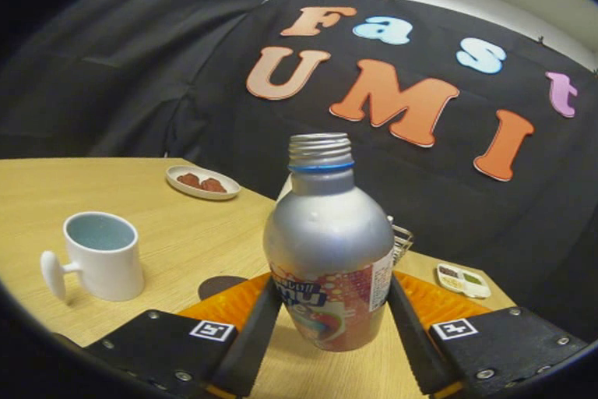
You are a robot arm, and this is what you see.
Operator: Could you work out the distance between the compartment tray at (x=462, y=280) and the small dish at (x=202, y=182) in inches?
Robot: 31 inches
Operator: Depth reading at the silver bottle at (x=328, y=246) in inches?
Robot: 4 inches
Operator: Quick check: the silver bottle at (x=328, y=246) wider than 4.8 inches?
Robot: no
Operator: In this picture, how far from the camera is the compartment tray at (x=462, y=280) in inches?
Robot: 23 inches
